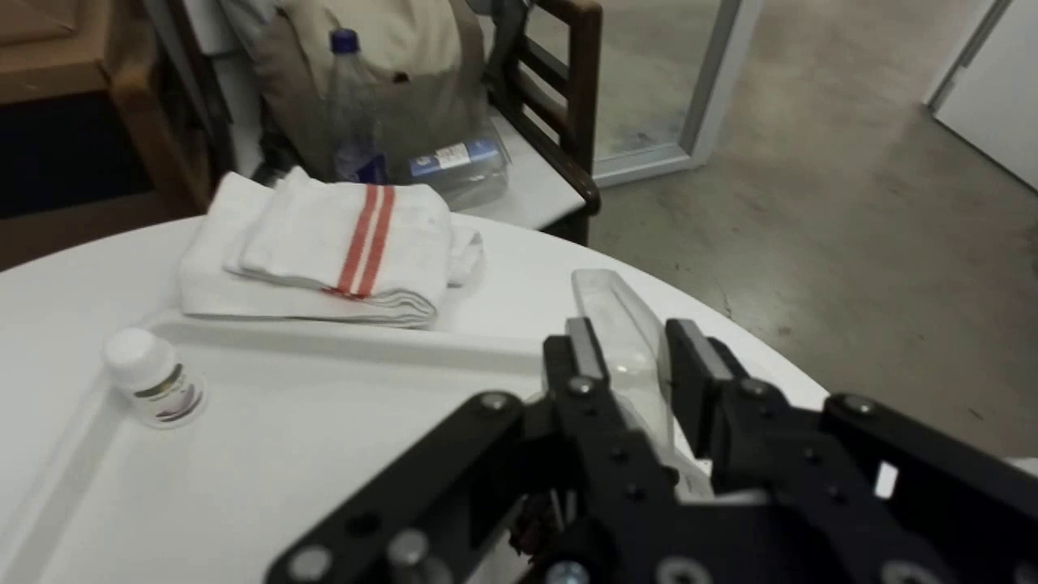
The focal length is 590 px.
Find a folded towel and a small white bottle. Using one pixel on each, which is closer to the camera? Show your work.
Folded towel: pixel (323, 243), depth ~ 44.6 cm
Small white bottle: pixel (158, 382), depth ~ 37.7 cm
Depths: 37.7 < 44.6
Answer: small white bottle
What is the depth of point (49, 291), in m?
0.487
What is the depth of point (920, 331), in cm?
148.1
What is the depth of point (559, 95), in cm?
86.6
